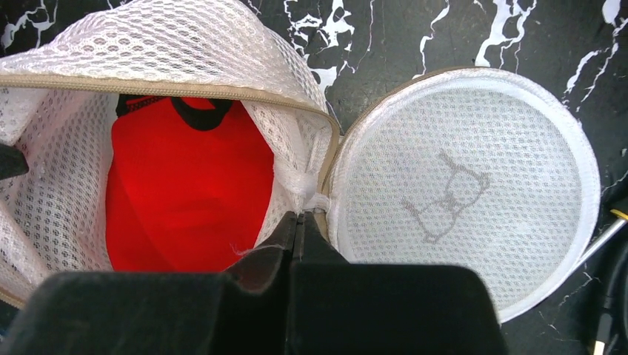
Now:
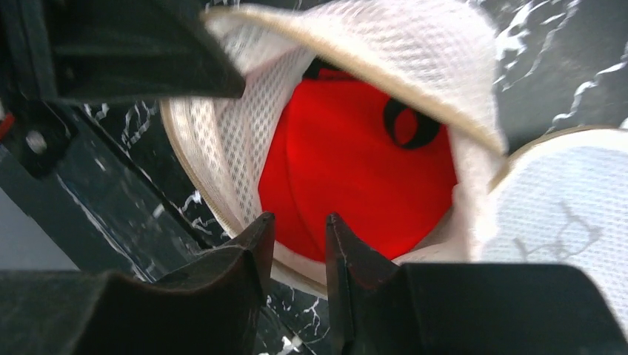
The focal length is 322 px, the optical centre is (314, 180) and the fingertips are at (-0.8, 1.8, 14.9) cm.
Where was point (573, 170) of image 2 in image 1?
[437, 118]
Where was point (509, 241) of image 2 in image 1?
[397, 204]
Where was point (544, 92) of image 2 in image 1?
[390, 60]
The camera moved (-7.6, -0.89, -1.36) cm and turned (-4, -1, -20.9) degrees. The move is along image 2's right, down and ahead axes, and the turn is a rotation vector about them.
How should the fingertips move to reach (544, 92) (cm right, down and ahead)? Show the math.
In image 1: (390, 60)
Lens distortion: small
Corrected for the turn = (390, 60) rotated by (4, 1, 20.9) degrees = (441, 71)
Parallax in x = 441 - 544 = -103 px
Pixels from centre = 441 - 314 = 127 px
Depth = (focal length × move right - pixels from centre × move ahead) / parallax = (322 × (-7.6) - 127 × (-1.36)) / (-103) = (-2447.2 - (-172.72)) / (-103) = -2274.48 / (-103) = 22.1 cm
Right of the camera ≈ 16.0 cm
Down from the camera ≈ -6.2 cm
From the fingertips = (right, down, depth) - fingertips = (16.0, -6.2, 22.1) - (-0.8, 1.8, 14.9) = (16.8, -8.0, 7.2) cm
Between the fingers? no
